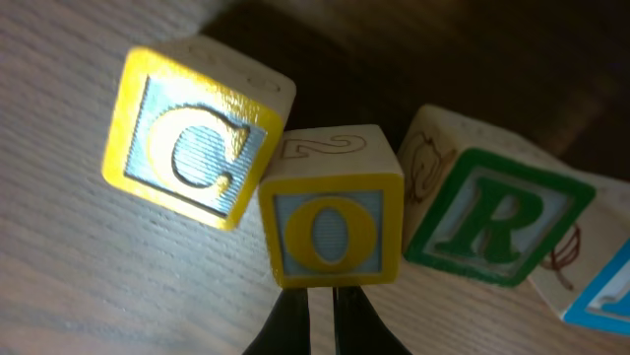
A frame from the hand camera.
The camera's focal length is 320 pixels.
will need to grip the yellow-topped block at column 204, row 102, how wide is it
0.029 m.
